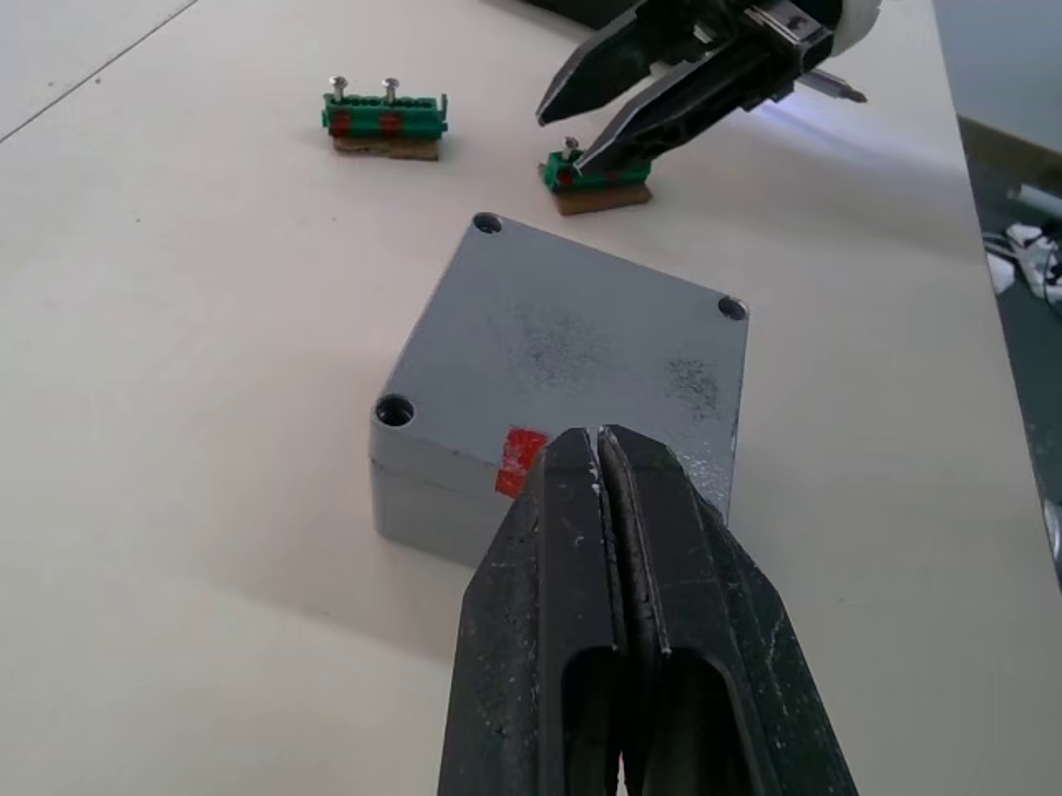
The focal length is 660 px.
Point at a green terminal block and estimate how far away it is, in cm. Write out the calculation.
Location: (392, 125)
Edge pixels: (324, 110), (446, 123)
Span in the image = √((446 - 324)² + (123 - 110)²) = 123 px
Real span ≈ 4.6 cm
Depth = focal length · real span / span in the image = 660 · 4.6 / 123 = 24.7 cm
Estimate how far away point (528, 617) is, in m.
0.06
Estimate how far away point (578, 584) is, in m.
0.06
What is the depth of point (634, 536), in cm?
6.8
